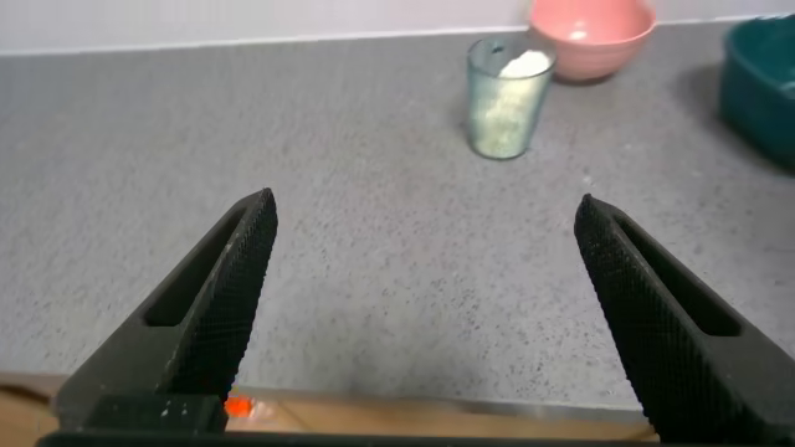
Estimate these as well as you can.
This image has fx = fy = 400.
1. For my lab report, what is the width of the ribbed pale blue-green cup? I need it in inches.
2.9
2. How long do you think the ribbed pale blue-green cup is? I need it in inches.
5.0
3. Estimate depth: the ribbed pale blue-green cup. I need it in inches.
15.3
